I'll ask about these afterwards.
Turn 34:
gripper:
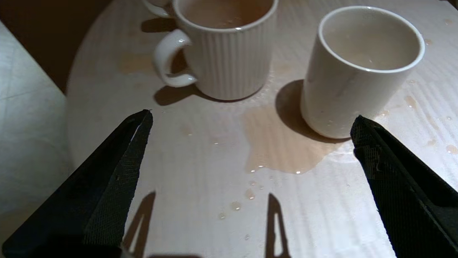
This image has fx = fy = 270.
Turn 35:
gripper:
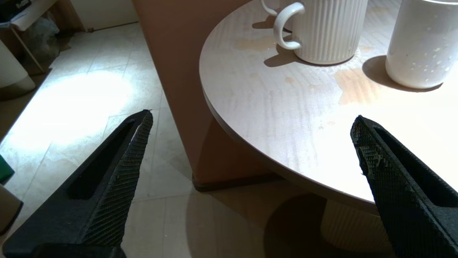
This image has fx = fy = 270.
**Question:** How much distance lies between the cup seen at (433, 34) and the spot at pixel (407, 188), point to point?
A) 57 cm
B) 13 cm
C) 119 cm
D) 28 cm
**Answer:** D

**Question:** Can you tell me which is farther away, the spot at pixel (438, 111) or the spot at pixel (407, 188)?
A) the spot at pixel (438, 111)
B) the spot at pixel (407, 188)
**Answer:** A

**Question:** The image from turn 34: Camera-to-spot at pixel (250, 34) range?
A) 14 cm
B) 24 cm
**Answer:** B

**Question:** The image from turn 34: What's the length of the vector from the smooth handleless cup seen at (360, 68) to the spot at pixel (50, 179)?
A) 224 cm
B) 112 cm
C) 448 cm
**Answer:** B

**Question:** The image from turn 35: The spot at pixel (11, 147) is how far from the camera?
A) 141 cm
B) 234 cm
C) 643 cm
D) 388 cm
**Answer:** A

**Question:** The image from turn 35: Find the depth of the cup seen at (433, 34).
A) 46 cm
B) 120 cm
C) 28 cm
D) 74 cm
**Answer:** C

